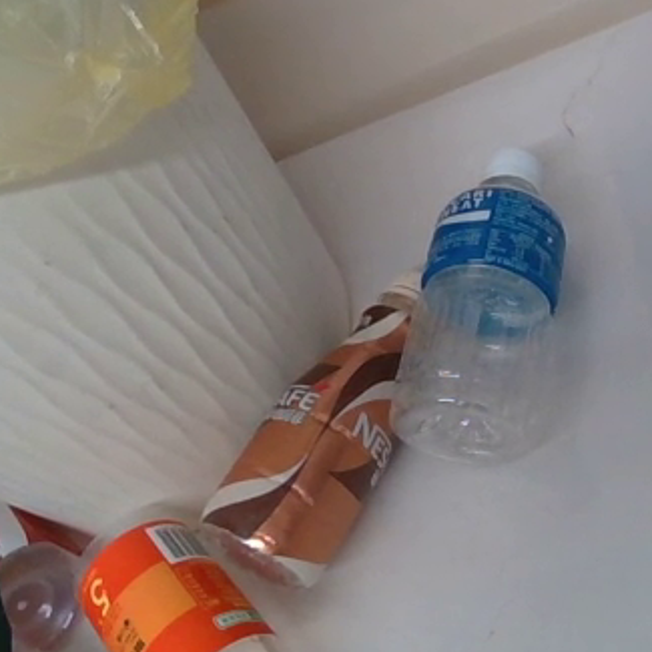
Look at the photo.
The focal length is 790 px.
1. Printing this photo line by line beginning at the top, would the brown Nescafe bottle at pixel column 287, row 502 start printing later than the orange-label bottle at pixel column 163, row 602?
(A) no
(B) yes
(A) no
2. From which side of the photo should a sideways-moving cover start so that the orange-label bottle at pixel column 163, row 602 stays visible longer than the brown Nescafe bottle at pixel column 287, row 502, left or right?
(A) right
(B) left
(A) right
3. If the arm must stay on the far side of the orange-label bottle at pixel column 163, row 602 from the brown Nescafe bottle at pixel column 287, row 502, which side of the orange-label bottle at pixel column 163, row 602 should it be on, right or left?
(A) left
(B) right
(A) left
